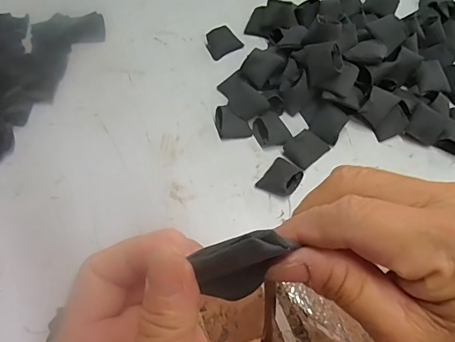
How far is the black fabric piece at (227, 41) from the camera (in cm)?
52.6
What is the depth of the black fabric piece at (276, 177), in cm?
41.8
